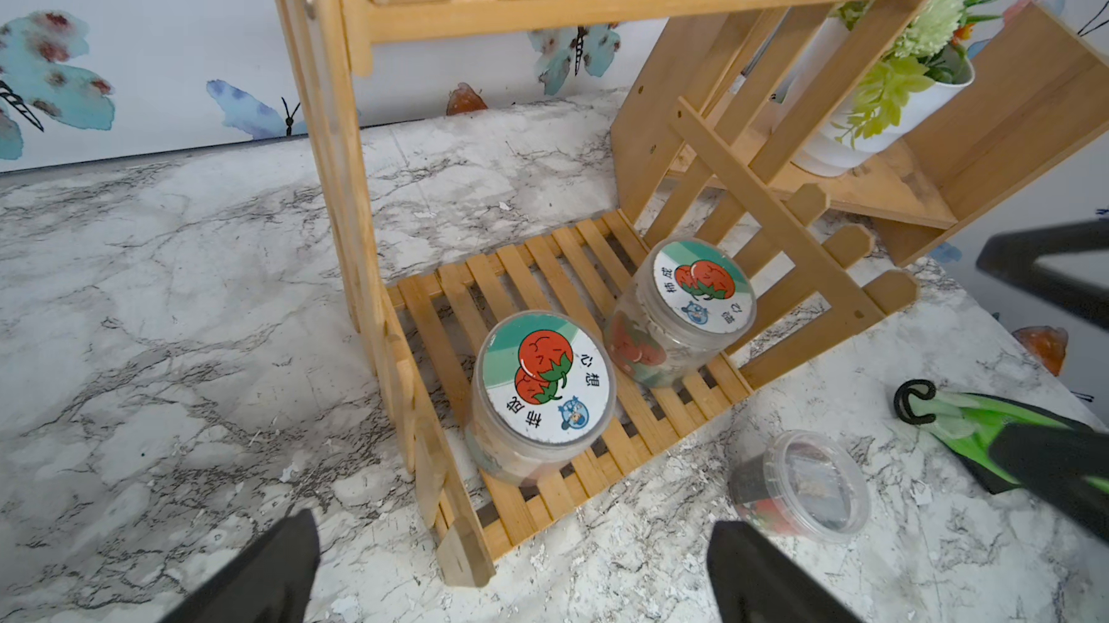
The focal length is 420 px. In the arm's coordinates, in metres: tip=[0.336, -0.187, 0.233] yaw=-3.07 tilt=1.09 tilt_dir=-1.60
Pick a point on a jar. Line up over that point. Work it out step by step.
Jar: pixel (545, 374)
Spot straight below the gripper: (447, 586)
Error right in the picture ≈ 0.042 m
Error up in the picture ≈ 0.091 m
Picture right, in the arm's axes = (cos(yaw), sin(yaw)) = (cos(-3.07), sin(-3.07)) = (-0.997, -0.072)
Picture up, in the arm's axes = (-sin(yaw), cos(yaw)) = (0.072, -0.997)
Move = error right · picture right + error up · picture up = 0.042 · (-0.997, -0.072) + 0.091 · (0.072, -0.997) = (-0.035, -0.094) m
New position = tip + move = (0.336, -0.187) + (-0.035, -0.094) = (0.301, -0.281) m
Distance to move = √((-0.035)² + (-0.094)²) = 0.100 m
Already lined up (within 0.02 m)? 0.100 ≥ 0.02, so no
